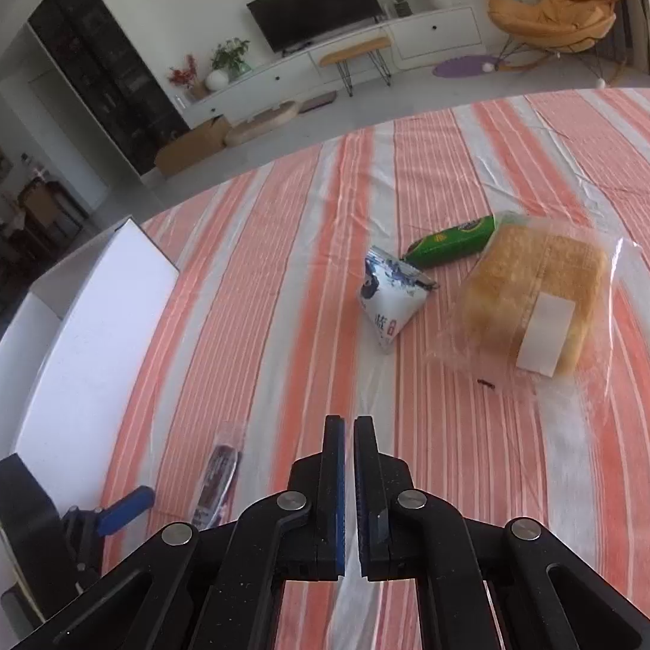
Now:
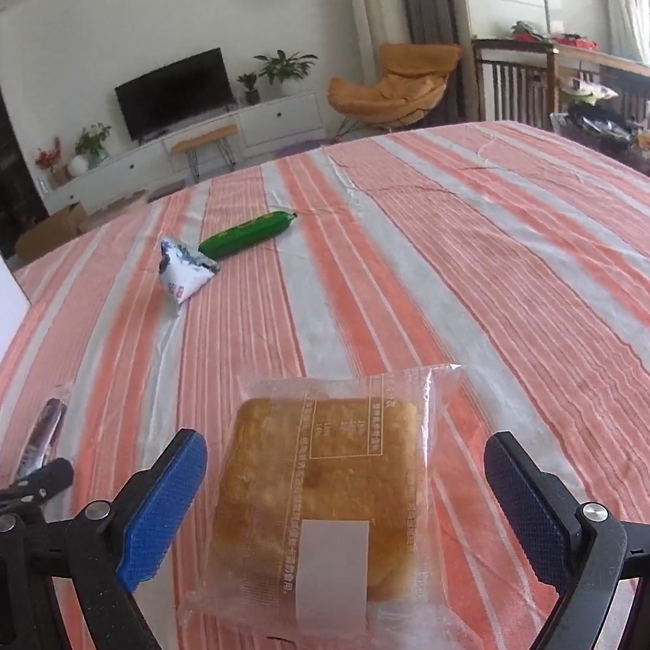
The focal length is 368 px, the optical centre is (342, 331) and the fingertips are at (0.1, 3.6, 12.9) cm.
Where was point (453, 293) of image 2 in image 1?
out of view
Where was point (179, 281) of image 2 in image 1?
[390, 313]
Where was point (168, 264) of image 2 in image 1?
[376, 290]
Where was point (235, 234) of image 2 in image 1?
[455, 240]
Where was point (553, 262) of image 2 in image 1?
out of view
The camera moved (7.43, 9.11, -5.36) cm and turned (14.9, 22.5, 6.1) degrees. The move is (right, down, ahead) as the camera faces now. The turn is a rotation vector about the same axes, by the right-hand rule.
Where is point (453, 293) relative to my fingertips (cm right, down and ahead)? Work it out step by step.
Match in image 1: out of view, so can't triangulate
Depth by eye ≈ 24.4 cm
Right of the camera ≈ 7.7 cm
Down from the camera ≈ -2.7 cm
From the fingertips = (right, down, depth) − fingertips = (7.7, -2.7, 24.4) − (0.1, 3.6, 12.9) = (7.6, -6.3, 11.5) cm
Between the fingers? no
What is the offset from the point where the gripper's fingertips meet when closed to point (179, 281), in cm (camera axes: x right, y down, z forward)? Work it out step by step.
Match in image 1: (390, 313)
Lens distortion: large, but it mostly cancels out here
With the camera's turn undone = (390, 313) rotated by (-14.9, -22.5, -6.1) degrees = (245, 415)
Shift in y = 415 − 281 = 134 px
Pixels from centre = 415 − 331 = 84 px
Depth = (focal length × move down − pixels from centre × move ahead) / shift = (368 × 9.11 − 84 × (-5.36)) / 134 = (3352.48 − (-450.24)) / 134 = 3802.72 / 134 = 28.4 cm
Right of the camera ≈ -13.6 cm
Down from the camera ≈ -4.2 cm
From the fingertips = (right, down, depth) − fingertips = (-13.6, -4.2, 28.4) − (0.1, 3.6, 12.9) = (-13.7, -7.8, 15.5) cm
Between the fingers? no
